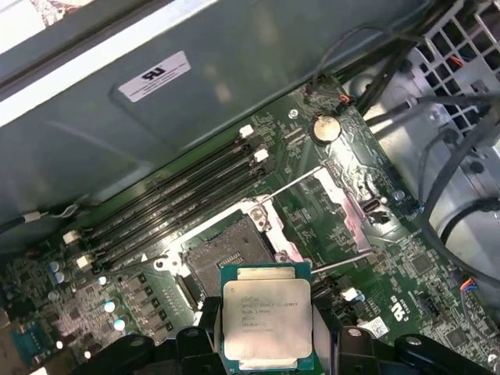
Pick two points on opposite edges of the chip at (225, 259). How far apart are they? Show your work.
True size ≈ 5.7 cm
Opposite edges: (195, 278), (261, 238)
Size in the image = √((261 − 195)² + (278 − 238)²) = 77 px
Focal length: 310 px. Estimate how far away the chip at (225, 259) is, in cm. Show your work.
Depth = focal length × true size ÷ size in the image = 310 × 5.7 ÷ 77 = 22.9 cm
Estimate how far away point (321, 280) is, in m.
0.228
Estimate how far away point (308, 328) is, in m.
0.146
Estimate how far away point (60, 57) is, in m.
0.090
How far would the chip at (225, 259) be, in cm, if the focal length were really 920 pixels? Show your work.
Depth = focal length × true size ÷ size in the image = 920 × 5.7 ÷ 77 = 68.1 cm
